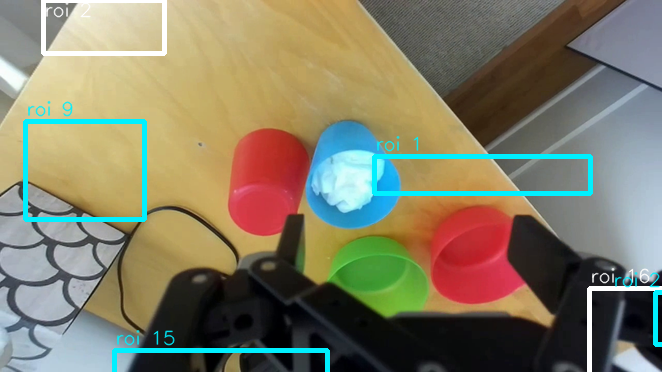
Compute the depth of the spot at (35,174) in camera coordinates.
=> about 37.7 centimeters
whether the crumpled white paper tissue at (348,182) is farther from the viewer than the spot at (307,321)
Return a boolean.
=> true
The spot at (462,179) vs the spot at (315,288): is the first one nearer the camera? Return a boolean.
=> false
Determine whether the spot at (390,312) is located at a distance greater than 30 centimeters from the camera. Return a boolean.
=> true
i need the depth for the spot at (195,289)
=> about 10.1 centimeters
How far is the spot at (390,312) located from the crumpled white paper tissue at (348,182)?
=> about 24.8 centimeters
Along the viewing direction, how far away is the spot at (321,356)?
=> about 10.1 centimeters
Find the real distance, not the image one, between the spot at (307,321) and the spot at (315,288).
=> about 0.9 centimeters
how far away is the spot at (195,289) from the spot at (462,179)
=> about 35.3 centimeters
